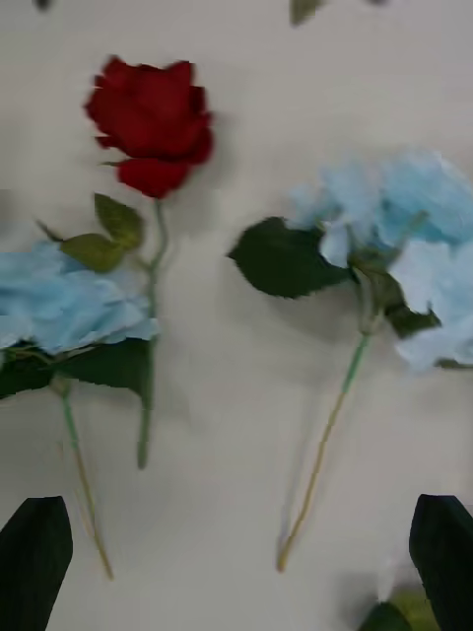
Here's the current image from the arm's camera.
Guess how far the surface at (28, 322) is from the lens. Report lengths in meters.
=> Seen from the camera, the surface at (28, 322) lies at a depth of 0.241 meters.
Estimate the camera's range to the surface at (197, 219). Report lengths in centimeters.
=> The distance from the camera to the surface at (197, 219) is 31.3 centimeters.
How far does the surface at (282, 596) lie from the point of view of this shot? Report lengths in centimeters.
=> The range from the camera to the surface at (282, 596) is 30.5 centimeters.
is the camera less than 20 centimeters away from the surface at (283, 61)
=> No
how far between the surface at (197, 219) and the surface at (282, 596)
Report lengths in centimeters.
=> Taking depth into account, the surface at (197, 219) and the surface at (282, 596) are 31.0 centimeters apart.
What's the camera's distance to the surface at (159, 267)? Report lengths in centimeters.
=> The surface at (159, 267) has a depth from the camera of 32.0 centimeters.
